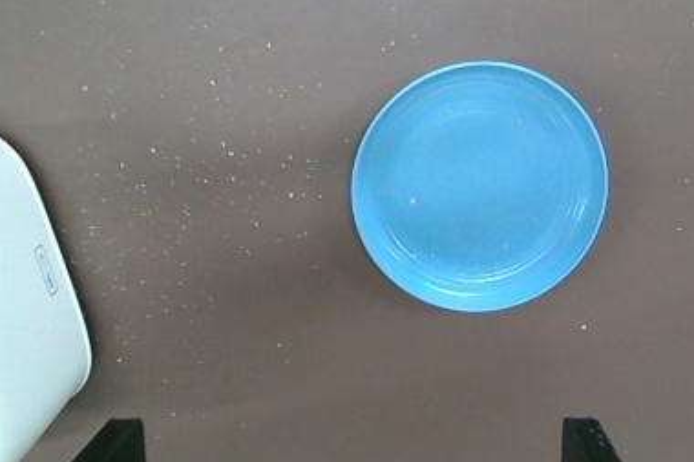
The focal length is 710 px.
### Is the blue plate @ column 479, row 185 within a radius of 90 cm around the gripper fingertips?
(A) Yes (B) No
A

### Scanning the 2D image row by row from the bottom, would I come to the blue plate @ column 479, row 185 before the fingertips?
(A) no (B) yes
A

